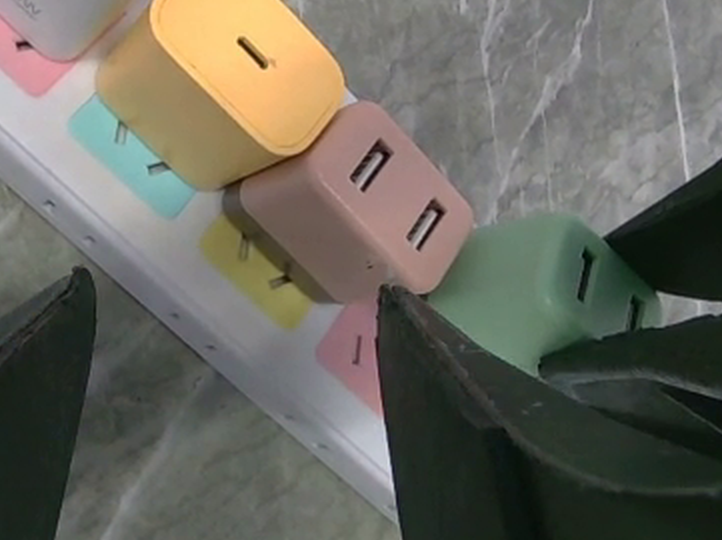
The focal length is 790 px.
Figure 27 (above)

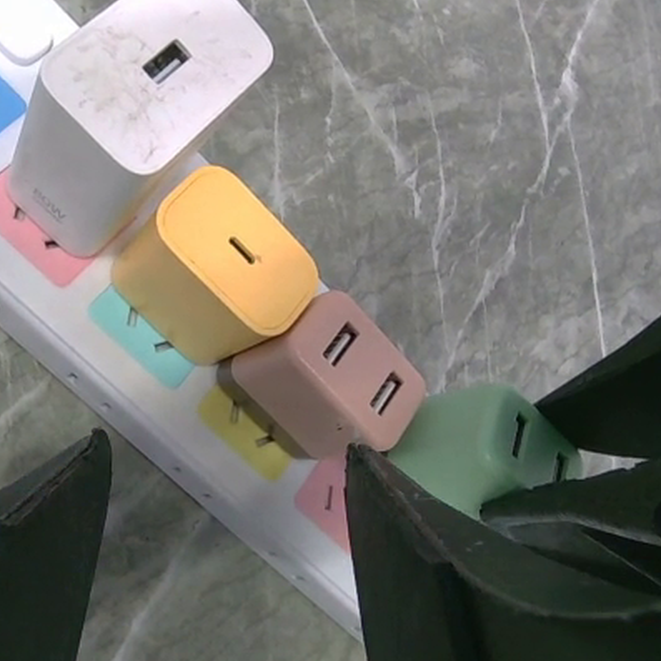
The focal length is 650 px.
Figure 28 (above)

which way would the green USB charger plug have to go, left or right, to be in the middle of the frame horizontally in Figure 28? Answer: left
